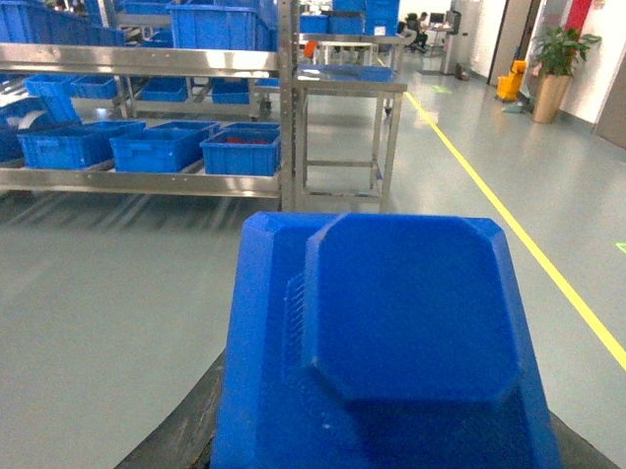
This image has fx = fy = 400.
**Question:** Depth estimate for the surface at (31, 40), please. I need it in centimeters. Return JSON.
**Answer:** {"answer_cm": 166.8}

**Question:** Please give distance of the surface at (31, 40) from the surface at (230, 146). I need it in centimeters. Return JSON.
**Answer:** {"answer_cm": 87.6}

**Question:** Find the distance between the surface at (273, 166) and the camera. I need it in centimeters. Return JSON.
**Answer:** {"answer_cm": 199.2}

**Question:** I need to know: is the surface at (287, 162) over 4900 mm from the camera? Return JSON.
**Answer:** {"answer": false}

